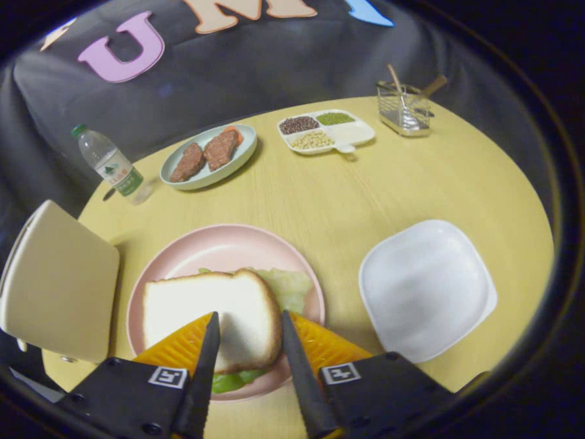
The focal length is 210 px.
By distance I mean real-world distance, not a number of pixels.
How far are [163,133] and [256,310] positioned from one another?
73.6cm

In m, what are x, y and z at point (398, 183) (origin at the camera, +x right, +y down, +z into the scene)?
(0.156, -0.061, 0.281)

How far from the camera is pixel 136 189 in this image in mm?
343

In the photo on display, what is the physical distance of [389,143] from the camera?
1.147 feet

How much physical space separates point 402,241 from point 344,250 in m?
0.07

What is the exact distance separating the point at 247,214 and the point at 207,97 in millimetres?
537

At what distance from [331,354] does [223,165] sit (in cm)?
35.3

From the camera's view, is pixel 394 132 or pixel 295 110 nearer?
pixel 394 132

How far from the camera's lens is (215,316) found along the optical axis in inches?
4.95

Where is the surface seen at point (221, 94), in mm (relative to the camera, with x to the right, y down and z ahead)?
(-196, -455, 534)

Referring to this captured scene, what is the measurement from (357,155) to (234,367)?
360 millimetres

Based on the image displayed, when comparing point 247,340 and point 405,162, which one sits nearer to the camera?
point 247,340

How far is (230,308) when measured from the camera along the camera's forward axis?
0.465 ft

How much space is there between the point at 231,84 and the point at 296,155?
42.0cm

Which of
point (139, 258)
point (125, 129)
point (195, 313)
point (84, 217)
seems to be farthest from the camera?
point (125, 129)

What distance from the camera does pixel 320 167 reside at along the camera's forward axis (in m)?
0.33

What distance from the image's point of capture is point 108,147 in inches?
10.29

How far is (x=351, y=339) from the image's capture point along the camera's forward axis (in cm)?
15.7

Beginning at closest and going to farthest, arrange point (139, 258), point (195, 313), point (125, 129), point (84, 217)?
point (195, 313), point (139, 258), point (84, 217), point (125, 129)

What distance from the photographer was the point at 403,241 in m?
0.21

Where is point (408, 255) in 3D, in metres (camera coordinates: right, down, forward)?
(0.124, 0.040, 0.198)

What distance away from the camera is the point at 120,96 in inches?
16.17

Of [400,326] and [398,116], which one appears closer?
[400,326]
